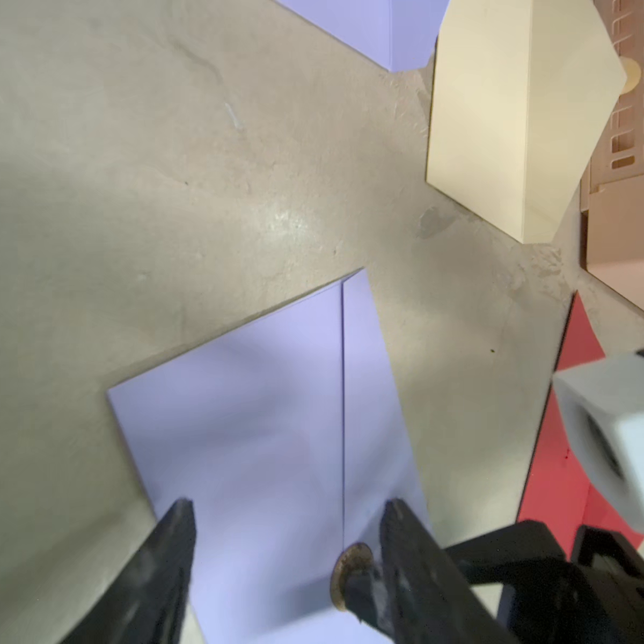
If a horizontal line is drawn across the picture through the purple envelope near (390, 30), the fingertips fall below it.
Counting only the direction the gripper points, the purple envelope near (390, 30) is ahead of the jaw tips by 149 millimetres.
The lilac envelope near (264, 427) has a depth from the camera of 128 millimetres.
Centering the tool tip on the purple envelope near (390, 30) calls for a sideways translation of 47 millimetres right.
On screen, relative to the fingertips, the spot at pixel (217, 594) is lower.
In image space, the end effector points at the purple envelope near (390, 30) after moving up.
